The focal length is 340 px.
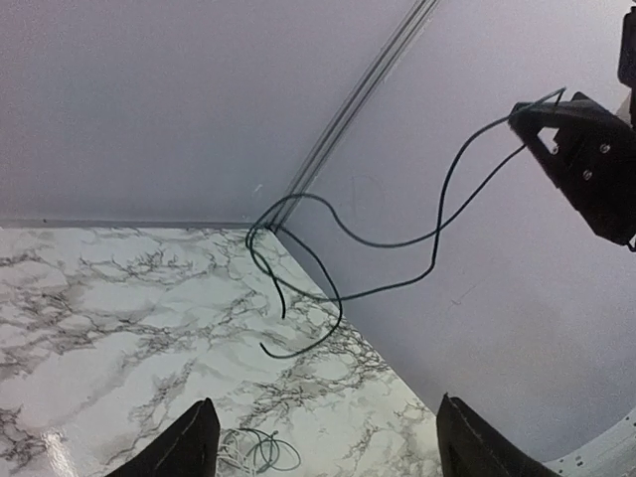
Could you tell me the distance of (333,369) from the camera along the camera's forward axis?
1.768 ft

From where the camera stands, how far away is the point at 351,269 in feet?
2.444

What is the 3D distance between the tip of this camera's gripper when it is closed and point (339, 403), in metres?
0.431

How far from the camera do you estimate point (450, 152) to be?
0.613 m

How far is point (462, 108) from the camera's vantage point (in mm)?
592

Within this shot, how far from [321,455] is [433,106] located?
0.653 m

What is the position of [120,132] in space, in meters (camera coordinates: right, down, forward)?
(-0.305, -0.169, 0.422)

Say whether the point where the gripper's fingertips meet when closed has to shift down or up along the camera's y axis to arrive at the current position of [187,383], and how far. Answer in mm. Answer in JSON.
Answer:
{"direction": "down", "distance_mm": 116}

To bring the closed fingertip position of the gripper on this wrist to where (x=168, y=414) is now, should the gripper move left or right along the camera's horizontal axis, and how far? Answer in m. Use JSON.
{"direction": "left", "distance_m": 0.175}

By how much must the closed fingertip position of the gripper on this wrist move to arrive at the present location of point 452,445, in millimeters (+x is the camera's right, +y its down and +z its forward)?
(35, 4, -14)

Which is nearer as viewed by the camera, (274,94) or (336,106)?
(274,94)

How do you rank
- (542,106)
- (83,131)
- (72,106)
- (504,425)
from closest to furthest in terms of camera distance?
(542,106), (72,106), (83,131), (504,425)

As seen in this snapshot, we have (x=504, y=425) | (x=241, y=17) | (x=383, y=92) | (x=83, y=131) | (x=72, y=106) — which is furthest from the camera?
(x=383, y=92)

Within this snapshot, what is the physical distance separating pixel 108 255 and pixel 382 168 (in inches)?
21.68

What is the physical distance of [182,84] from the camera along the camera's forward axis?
0.441 m

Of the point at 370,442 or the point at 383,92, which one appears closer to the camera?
the point at 370,442

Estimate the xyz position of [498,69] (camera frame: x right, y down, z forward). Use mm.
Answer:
(346, -349, 542)

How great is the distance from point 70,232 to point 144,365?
25.2cm

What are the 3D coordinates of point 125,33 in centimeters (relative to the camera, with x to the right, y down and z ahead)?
(-26.0, -27.7, 32.6)

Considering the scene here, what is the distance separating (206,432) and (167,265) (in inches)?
18.68

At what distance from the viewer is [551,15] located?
460 millimetres

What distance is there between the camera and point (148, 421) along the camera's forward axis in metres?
0.294

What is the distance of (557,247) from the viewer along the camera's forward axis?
0.502 metres

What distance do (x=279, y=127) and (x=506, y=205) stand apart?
46.4 cm

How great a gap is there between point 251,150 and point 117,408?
1.685ft

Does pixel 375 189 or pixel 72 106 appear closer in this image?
pixel 72 106

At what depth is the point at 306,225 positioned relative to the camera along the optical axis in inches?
32.02
